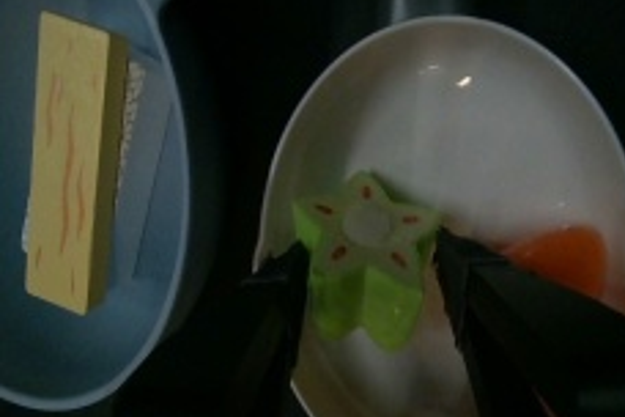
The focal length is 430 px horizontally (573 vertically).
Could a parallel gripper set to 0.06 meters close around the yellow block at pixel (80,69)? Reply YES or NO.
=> YES.
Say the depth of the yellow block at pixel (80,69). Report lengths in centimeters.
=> 14.0 centimeters.
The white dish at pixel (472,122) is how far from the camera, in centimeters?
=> 15.3 centimeters.
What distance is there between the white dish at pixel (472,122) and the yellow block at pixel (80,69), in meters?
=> 0.133 meters.
